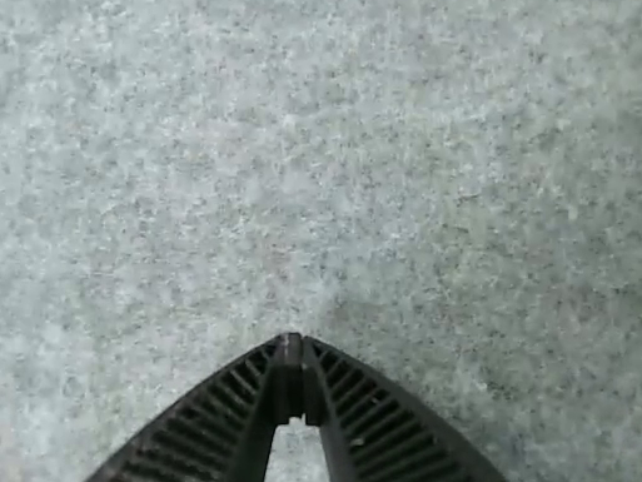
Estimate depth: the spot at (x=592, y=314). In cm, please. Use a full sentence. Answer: The distance between the lens and the spot at (x=592, y=314) is 12.4cm.
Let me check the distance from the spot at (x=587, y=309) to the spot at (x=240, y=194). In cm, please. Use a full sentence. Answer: The straight-line distance between the spot at (x=587, y=309) and the spot at (x=240, y=194) is 8.7cm.
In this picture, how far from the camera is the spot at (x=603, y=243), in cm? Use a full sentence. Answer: The spot at (x=603, y=243) appears at a camera distance of 12.5cm.
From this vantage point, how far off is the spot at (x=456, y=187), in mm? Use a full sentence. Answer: The camera sees the spot at (x=456, y=187) at a depth of 134mm.
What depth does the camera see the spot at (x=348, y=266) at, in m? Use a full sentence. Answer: The spot at (x=348, y=266) appears at a camera distance of 0.139m.
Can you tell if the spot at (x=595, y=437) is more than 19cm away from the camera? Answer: Nope.
